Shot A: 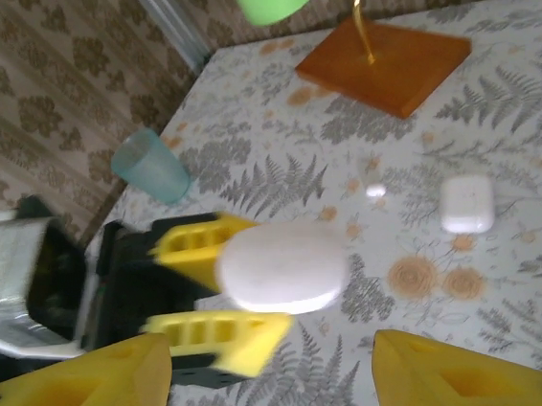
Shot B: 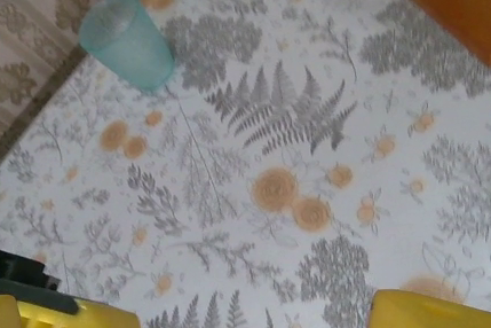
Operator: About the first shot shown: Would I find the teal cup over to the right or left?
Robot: left
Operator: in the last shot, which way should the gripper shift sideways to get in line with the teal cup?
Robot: left
